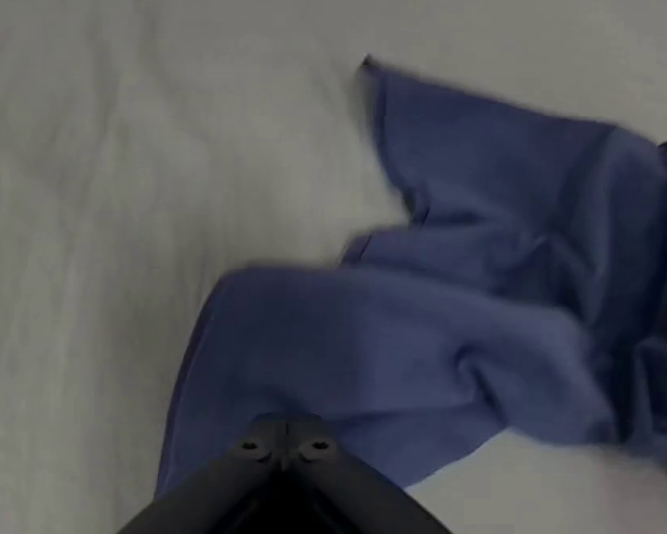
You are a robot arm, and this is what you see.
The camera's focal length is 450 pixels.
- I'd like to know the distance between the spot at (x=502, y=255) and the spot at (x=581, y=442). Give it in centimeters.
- approx. 10.3cm
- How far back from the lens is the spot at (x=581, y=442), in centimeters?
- approx. 19.3cm
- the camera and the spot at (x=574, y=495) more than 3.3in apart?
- yes
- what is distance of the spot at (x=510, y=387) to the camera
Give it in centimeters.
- approx. 18.8cm
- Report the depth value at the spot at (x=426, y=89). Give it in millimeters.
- approx. 260mm
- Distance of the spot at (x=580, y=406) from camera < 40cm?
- yes
